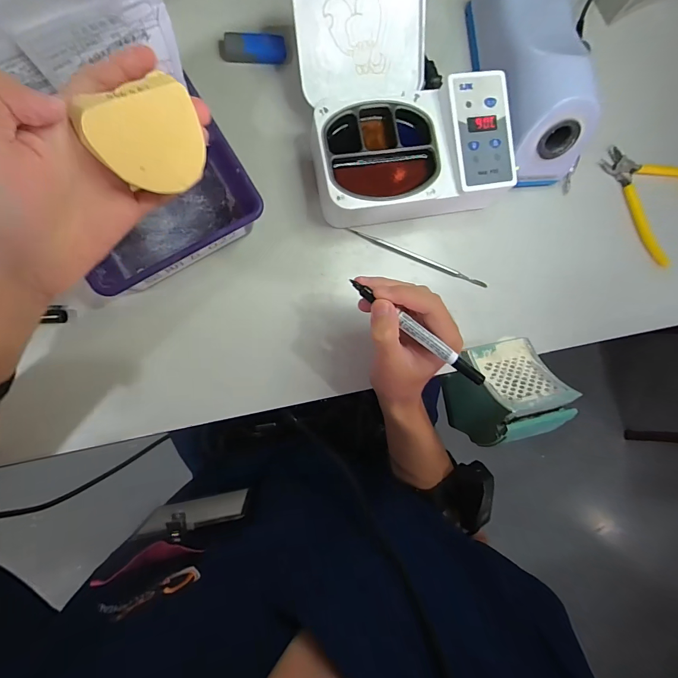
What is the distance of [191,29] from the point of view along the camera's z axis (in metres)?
0.375

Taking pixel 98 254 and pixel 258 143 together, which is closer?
pixel 98 254

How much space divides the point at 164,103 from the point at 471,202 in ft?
0.968

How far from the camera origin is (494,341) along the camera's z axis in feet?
1.346

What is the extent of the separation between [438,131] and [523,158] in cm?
10.2

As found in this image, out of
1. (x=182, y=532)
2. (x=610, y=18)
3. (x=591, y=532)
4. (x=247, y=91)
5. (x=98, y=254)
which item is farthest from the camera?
(x=591, y=532)

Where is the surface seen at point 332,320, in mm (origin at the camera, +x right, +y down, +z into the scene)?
(-7, -19, 377)

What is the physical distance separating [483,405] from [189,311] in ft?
1.040

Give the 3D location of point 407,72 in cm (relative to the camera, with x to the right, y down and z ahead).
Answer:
(7.0, -27.3, 37.3)

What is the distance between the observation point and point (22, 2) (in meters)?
0.237

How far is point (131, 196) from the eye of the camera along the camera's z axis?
0.253 m

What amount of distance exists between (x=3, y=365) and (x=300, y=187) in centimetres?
29.7

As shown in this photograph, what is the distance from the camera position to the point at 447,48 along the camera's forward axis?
0.421 metres

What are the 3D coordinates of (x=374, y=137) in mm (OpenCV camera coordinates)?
(35, -202, 366)

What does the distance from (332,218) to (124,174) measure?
206mm

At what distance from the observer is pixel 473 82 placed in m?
0.348

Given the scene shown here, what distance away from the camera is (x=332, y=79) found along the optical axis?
0.359m

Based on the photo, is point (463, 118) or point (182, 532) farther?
point (463, 118)

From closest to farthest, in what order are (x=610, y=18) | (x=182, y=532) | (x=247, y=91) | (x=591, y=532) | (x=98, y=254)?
(x=98, y=254)
(x=182, y=532)
(x=247, y=91)
(x=610, y=18)
(x=591, y=532)

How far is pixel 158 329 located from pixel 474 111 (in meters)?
0.373

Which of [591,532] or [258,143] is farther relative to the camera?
[591,532]

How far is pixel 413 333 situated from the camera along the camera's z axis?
0.948ft

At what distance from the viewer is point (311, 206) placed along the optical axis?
390mm
